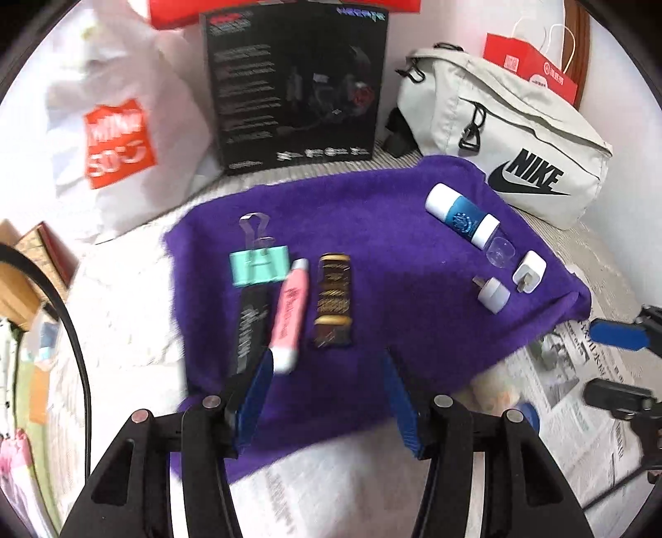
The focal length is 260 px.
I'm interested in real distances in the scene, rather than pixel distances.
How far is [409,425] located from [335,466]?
0.083 m

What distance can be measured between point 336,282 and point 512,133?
29.7 centimetres

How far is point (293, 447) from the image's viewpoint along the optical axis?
0.421ft

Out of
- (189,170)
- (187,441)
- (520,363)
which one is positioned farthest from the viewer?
(189,170)

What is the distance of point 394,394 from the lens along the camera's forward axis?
0.305 ft

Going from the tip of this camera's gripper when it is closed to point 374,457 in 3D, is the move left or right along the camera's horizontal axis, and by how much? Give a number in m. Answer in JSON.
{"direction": "right", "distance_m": 0.029}

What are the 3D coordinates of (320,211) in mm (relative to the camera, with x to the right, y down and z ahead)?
(-7, -74, 240)

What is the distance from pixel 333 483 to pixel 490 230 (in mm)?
239

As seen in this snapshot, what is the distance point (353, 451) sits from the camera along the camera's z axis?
0.130m

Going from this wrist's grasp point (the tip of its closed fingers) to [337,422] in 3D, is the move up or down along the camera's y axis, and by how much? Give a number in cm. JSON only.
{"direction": "down", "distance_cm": 4.6}

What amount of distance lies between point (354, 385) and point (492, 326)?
0.403 ft

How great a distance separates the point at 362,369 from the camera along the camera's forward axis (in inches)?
6.16

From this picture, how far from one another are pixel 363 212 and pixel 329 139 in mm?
133

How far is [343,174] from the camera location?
0.236 meters

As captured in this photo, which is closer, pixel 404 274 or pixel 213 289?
pixel 213 289

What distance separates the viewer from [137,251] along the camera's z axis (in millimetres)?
226

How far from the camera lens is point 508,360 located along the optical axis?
0.160 metres

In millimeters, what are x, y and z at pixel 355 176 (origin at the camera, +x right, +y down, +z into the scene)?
(28, -112, 237)

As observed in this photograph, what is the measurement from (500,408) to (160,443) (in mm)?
176

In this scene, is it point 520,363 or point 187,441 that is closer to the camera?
point 187,441

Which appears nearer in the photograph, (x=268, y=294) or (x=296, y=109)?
(x=268, y=294)

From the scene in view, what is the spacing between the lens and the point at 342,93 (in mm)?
243

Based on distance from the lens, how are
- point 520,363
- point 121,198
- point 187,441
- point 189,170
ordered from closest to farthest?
point 187,441 < point 520,363 < point 121,198 < point 189,170

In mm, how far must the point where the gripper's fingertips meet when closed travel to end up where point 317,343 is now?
29

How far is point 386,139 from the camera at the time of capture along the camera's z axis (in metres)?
0.354

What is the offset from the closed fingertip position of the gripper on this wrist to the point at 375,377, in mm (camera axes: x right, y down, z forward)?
(31, 23, 23)

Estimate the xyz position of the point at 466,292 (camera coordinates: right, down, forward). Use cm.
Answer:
(11.8, 0.5, 19.3)
